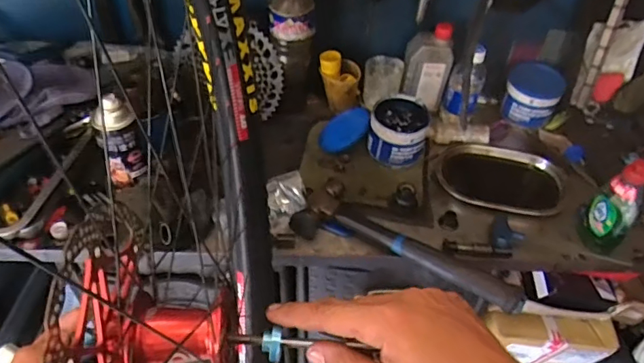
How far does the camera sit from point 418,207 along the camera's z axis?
811 mm

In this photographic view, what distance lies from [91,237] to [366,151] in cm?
48.2

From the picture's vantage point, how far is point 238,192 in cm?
64.8

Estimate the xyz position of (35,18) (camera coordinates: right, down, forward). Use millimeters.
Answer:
(-519, -295, 908)

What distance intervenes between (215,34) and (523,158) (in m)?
0.62

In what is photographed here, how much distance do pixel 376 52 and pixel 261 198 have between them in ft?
1.36

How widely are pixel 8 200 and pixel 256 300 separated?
15.47 inches

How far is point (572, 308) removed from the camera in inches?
41.24

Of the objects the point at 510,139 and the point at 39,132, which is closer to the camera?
the point at 39,132

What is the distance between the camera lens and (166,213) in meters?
0.76

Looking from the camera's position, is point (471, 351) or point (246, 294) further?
point (246, 294)

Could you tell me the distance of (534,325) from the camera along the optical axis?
106.4cm

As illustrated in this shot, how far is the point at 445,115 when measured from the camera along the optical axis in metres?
0.98

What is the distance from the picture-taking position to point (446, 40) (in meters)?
0.90

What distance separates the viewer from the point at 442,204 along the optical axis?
0.86 m

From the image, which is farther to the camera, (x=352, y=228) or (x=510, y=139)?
(x=510, y=139)

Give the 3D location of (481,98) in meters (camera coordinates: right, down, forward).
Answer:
(0.317, -0.164, 0.998)

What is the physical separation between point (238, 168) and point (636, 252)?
635mm

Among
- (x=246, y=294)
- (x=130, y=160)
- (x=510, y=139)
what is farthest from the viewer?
(x=510, y=139)

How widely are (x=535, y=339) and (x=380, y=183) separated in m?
0.51

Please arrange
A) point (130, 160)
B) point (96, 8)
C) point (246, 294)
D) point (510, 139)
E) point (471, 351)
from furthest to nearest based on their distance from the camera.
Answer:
point (510, 139)
point (96, 8)
point (130, 160)
point (246, 294)
point (471, 351)

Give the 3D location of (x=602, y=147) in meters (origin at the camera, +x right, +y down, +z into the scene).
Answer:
(0.510, -0.062, 0.909)

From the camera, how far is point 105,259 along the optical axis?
2.611 ft
